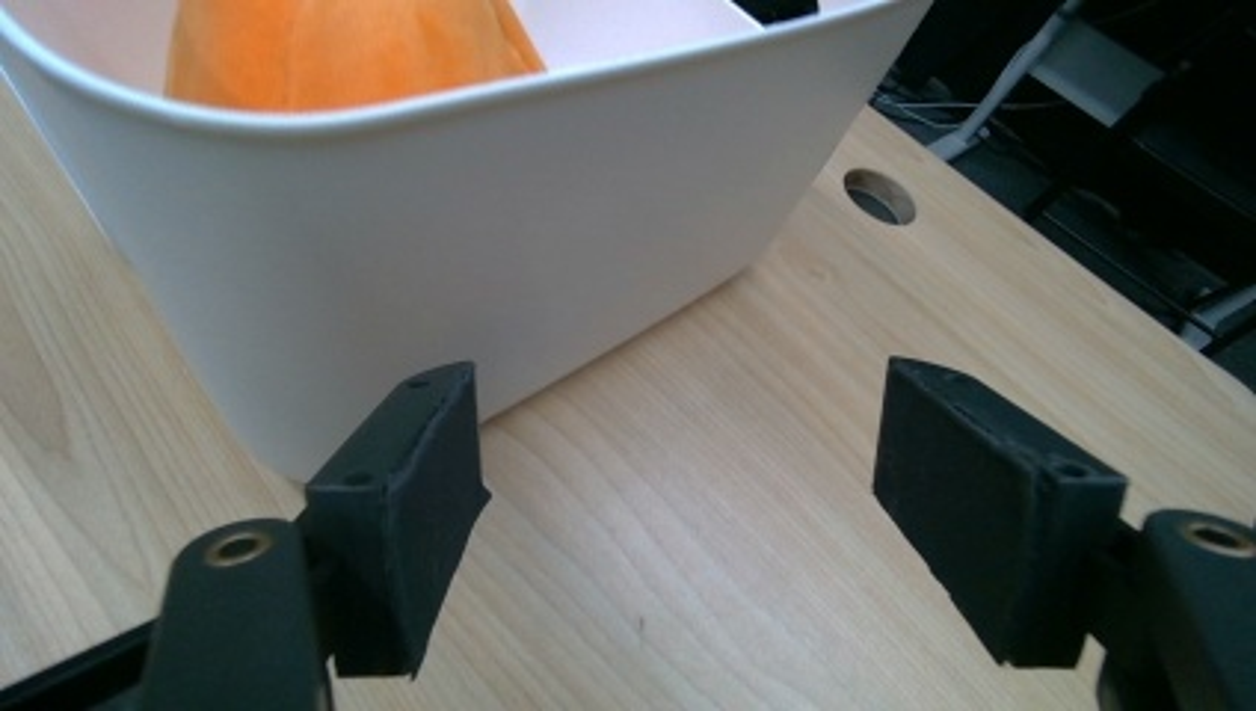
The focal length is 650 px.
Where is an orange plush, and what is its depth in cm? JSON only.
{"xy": [268, 54], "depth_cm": 12.0}
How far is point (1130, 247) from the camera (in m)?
1.710
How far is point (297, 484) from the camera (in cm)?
20.6
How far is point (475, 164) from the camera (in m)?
0.116
